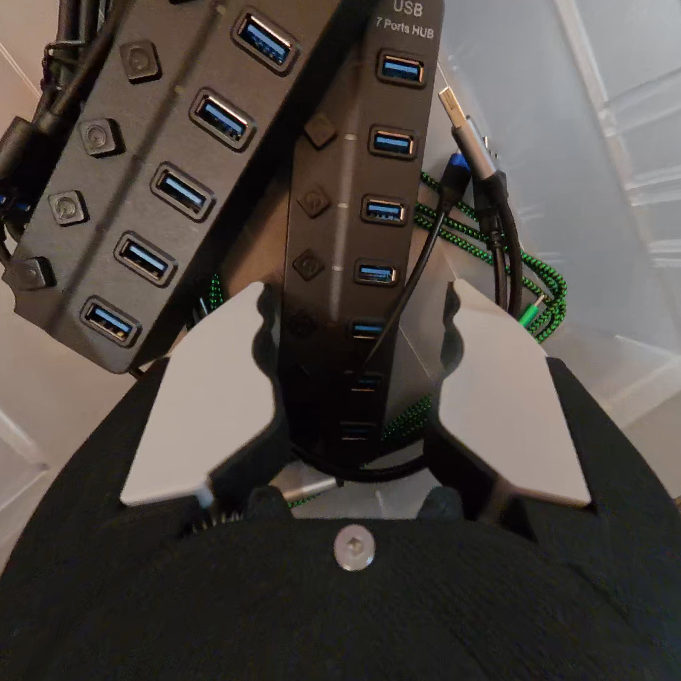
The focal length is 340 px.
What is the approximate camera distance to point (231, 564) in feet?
0.171

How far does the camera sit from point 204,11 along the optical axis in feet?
0.275

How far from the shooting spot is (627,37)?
0.255 feet

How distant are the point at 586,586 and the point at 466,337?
0.195 ft

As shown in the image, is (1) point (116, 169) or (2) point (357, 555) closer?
(2) point (357, 555)

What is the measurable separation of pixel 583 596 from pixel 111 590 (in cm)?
6.5

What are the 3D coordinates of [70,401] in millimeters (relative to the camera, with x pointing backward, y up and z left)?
(-125, -19, 91)

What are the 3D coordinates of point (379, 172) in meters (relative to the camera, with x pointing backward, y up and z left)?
(-0.115, 0.059, -0.014)

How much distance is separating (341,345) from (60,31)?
13.2 centimetres

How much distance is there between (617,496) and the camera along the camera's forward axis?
0.060 meters

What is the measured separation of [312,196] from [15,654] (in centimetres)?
11.6

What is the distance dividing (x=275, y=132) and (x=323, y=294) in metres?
0.055

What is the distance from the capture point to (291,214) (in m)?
0.119

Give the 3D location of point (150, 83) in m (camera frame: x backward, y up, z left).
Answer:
(-0.089, 0.069, 0.050)

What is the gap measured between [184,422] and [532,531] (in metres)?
0.069

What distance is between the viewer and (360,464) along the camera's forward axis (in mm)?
153

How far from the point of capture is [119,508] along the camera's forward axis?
0.209 feet

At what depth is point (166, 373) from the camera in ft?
0.295

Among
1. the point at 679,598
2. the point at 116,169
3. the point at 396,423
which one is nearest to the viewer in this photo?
the point at 679,598

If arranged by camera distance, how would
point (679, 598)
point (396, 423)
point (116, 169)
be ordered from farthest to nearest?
1. point (396, 423)
2. point (116, 169)
3. point (679, 598)

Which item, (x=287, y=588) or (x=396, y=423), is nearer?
(x=287, y=588)

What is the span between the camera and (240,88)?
88 mm

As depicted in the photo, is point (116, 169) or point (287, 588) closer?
point (287, 588)
